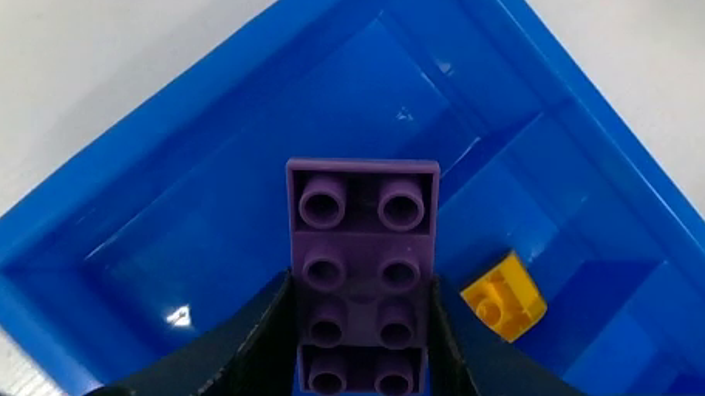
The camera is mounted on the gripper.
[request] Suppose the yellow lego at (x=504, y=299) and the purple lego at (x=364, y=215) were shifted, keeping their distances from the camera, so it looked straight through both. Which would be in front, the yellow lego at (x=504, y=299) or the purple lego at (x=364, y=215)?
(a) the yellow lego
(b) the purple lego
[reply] (b) the purple lego
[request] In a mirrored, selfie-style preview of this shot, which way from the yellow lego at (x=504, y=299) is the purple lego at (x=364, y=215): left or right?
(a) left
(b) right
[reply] (b) right
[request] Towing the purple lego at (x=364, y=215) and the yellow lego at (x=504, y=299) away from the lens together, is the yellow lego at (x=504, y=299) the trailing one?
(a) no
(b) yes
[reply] (a) no
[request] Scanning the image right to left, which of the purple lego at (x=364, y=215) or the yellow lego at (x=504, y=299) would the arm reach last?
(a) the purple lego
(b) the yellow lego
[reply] (a) the purple lego
